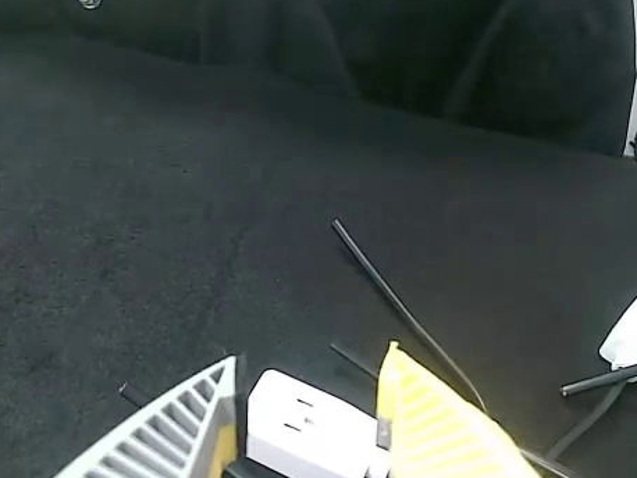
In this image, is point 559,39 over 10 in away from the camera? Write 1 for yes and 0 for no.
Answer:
1
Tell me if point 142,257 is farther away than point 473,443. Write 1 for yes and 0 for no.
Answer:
1
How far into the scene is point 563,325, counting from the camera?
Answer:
It's about 12.4 in away.
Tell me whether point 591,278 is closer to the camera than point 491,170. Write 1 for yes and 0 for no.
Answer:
1
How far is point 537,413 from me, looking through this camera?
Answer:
10.7 in.
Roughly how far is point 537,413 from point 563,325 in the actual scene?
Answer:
Roughly 2.3 in.
